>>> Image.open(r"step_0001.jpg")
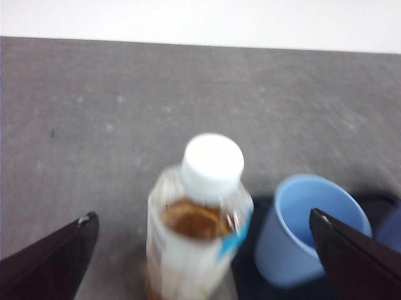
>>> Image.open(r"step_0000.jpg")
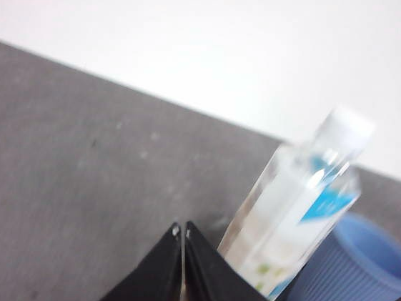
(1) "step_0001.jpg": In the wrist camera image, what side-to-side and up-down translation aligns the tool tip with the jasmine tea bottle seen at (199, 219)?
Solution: Left by 4 millimeters and down by 16 millimeters
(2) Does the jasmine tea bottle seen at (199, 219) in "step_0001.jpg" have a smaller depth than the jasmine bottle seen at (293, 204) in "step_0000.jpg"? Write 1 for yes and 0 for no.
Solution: 1
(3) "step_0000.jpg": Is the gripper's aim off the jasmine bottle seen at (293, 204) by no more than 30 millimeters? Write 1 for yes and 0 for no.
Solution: 0
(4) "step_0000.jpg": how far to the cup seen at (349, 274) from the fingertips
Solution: About 227 millimeters
